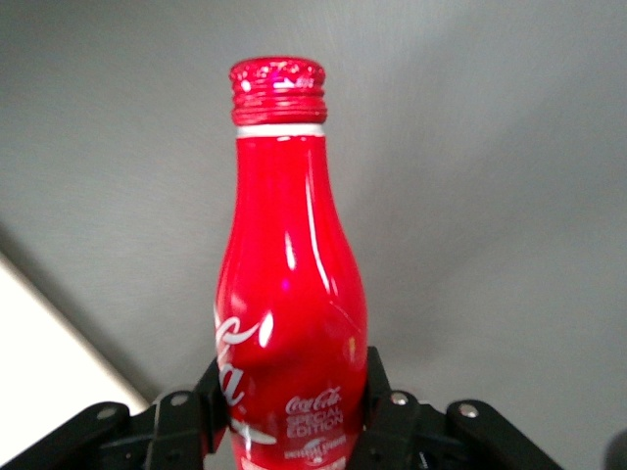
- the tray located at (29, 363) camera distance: 24.2 cm
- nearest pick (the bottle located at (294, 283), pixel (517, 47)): the bottle located at (294, 283)
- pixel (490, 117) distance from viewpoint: 23.2 cm
